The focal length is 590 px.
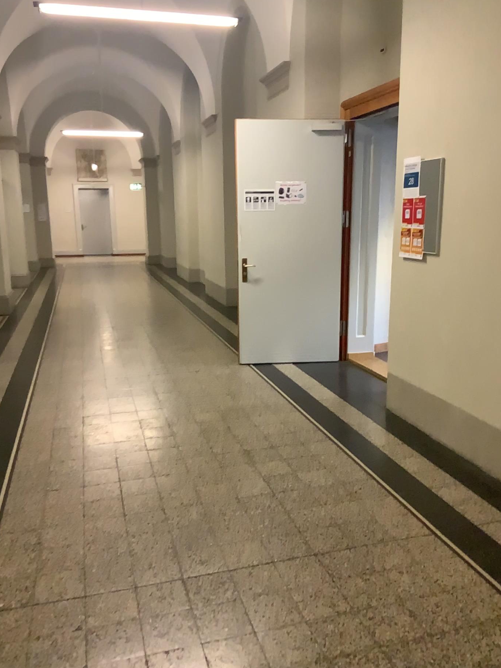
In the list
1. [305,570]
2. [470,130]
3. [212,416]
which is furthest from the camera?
[212,416]

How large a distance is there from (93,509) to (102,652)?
104cm

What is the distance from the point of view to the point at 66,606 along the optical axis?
2311 mm

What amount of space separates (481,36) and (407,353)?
204cm

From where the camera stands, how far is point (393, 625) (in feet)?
7.19

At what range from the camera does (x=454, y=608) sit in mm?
2281

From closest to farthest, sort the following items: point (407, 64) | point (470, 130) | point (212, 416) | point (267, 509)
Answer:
point (267, 509) < point (470, 130) < point (407, 64) < point (212, 416)

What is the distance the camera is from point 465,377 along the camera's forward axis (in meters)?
3.61

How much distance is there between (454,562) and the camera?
258 centimetres

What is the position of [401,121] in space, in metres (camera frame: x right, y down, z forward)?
(1.04, -1.46, 4.01)

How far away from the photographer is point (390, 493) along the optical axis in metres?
3.22

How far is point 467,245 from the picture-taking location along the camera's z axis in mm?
3473

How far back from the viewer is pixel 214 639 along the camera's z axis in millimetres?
2135

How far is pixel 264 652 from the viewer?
6.78ft

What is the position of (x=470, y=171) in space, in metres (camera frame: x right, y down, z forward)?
(1.28, -0.95, 3.40)

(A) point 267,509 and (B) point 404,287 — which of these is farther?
(B) point 404,287

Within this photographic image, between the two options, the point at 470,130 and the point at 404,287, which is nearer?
the point at 470,130

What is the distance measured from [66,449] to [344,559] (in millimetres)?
2036

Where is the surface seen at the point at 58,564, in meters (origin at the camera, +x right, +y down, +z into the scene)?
(-0.84, 1.01, 2.58)

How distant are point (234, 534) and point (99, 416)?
6.37ft

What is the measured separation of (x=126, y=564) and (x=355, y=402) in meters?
2.53

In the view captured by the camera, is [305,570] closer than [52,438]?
Yes

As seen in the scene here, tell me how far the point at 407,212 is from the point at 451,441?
60.5 inches
